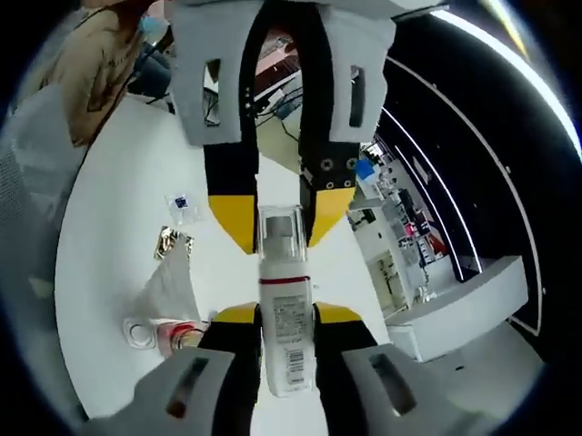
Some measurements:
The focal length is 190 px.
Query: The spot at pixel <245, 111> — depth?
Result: Around 64 mm
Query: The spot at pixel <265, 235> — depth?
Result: Around 102 mm
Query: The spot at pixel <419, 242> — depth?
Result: Around 4074 mm
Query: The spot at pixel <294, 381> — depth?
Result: Around 79 mm
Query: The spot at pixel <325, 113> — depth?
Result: Around 69 mm
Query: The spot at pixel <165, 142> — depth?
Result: Around 353 mm
